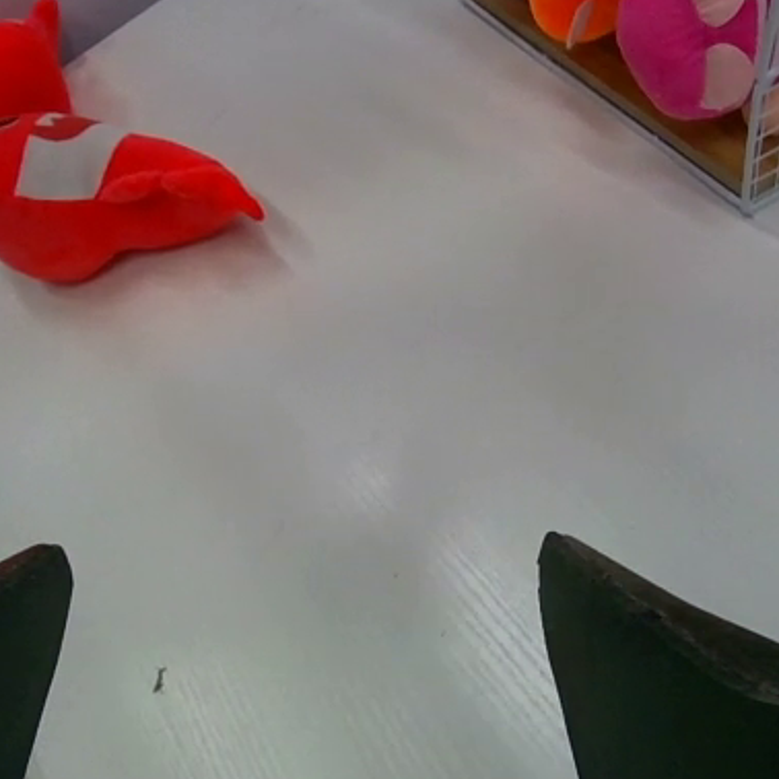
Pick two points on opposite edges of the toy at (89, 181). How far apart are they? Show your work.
Physical size ~ 9.0 cm
Edge pixels: (66, 114), (115, 256)
Size in the image = sqrt((115 - 66)**2 + (256 - 114)**2) = 150 px
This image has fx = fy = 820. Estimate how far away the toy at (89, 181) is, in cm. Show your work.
Depth = focal length * physical size / size in the image = 820 * 9.0 / 150 = 49.2 cm
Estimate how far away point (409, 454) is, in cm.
40.5
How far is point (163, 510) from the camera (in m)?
0.437
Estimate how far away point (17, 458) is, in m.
0.491
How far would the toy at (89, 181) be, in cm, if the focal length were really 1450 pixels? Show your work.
Depth = focal length * physical size / size in the image = 1450 * 9.0 / 150 = 87.0 cm
